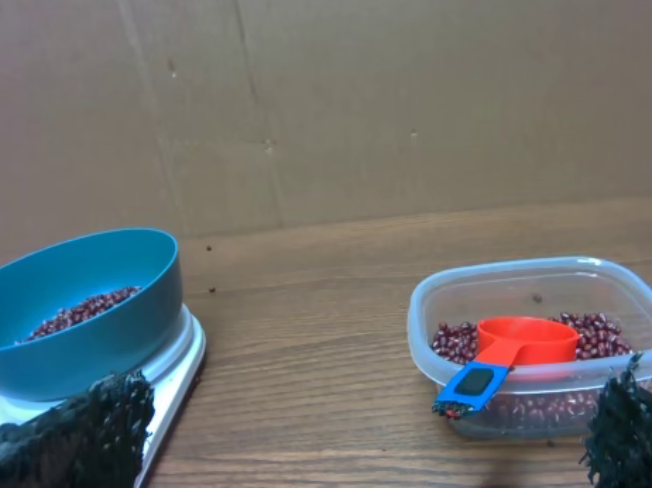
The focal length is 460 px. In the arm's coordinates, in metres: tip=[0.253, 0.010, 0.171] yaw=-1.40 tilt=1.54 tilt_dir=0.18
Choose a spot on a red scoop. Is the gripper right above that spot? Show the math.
Red scoop: at (511, 350)
Spot straight below the gripper: below the image
Error right in the image ≈ 0.063 m
Error up in the image ≈ 0.133 m
Image right, in the arm's axes = (cos(yaw), sin(yaw)) = (cos(-1.40), sin(-1.40)) = (0.170, -0.985)
Image up, in the arm's axes = (-sin(yaw), cos(yaw)) = (0.985, 0.170)
Move = error right * image right + error up * image up = 0.063 * (0.170, -0.985) + 0.133 * (0.985, 0.170) = (0.142, -0.039) m
Target = tip + move = (0.253, 0.010) + (0.142, -0.039) = (0.395, -0.029) m
Length of the move = sqrt(0.142^2 + (-0.039)^2) = 0.147 m
Lined up (within 0.02 m)? 0.147 >= 0.02, so no
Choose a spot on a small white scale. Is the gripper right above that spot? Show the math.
Small white scale: at (171, 368)
Spot straight below the gripper: below the image
Error right in the image ≈ -0.181 m
Error up in the image ≈ 0.199 m
Image right, in the arm's axes = (cos(yaw), sin(yaw)) = (cos(-1.40), sin(-1.40)) = (0.170, -0.985)
Image up, in the arm's axes = (-sin(yaw), cos(yaw)) = (0.985, 0.170)
Move = error right * image right + error up * image up = -0.181 * (0.170, -0.985) + 0.199 * (0.985, 0.170) = (0.165, 0.212) m
Target = tip + move = (0.253, 0.010) + (0.165, 0.212) = (0.418, 0.222) m
Length of the move = sqrt(0.165^2 + 0.212^2) = 0.269 m
Lined up (within 0.02 m)? 0.269 >= 0.02, so no
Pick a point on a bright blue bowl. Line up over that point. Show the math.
Bright blue bowl: at (57, 312)
Spot straight below the gripper: below the image
Error right in the image ≈ -0.304 m
Error up in the image ≈ 0.257 m
Image right, in the arm's axes = (cos(yaw), sin(yaw)) = (cos(-1.40), sin(-1.40)) = (0.170, -0.985)
Image up, in the arm's axes = (-sin(yaw), cos(yaw)) = (0.985, 0.170)
Move = error right * image right + error up * image up = -0.304 * (0.170, -0.985) + 0.257 * (0.985, 0.170) = (0.201, 0.343) m
Target = tip + move = (0.253, 0.010) + (0.201, 0.343) = (0.454, 0.353) m
Length of the move = sqrt(0.201^2 + 0.343^2) = 0.398 m
Already lined up (within 0.02 m)? 0.398 >= 0.02, so no
